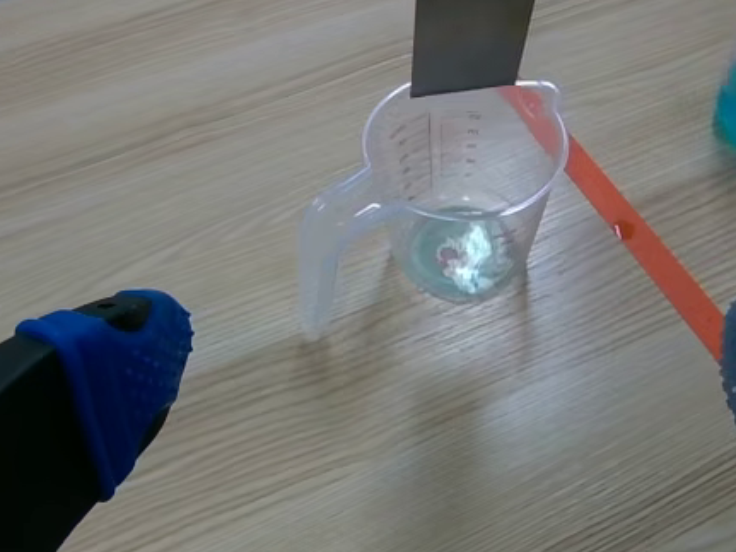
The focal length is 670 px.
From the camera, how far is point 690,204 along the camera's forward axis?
38.1cm

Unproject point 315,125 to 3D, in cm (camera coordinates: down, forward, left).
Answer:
(-9.8, 44.5, 3.4)

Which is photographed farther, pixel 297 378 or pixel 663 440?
pixel 297 378

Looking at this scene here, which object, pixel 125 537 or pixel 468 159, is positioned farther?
pixel 468 159

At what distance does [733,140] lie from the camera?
39.7cm

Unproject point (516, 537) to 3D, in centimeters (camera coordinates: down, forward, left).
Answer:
(11.5, 28.9, -6.5)

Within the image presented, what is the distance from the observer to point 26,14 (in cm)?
54.6

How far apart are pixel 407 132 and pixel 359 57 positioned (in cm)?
16.0

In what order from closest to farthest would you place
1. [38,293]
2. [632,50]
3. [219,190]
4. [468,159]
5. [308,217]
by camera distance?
[308,217], [468,159], [38,293], [219,190], [632,50]

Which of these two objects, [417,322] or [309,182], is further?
[309,182]

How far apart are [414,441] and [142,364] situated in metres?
0.233

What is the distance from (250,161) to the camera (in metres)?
0.432

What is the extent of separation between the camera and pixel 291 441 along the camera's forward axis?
1.062 ft

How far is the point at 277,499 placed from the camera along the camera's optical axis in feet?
1.014

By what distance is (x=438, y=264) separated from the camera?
324mm

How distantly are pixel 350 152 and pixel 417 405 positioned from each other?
17.7 centimetres

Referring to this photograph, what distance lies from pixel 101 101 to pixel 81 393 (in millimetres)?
436

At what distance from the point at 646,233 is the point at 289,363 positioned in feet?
0.691

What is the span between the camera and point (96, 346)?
0.300 ft

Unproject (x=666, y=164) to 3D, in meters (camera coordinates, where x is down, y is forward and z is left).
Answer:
(-0.068, 0.399, -0.182)

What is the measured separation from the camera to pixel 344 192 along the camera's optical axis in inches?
11.74

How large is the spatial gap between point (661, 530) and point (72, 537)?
26.4 cm

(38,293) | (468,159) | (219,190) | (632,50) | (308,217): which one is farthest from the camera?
(632,50)
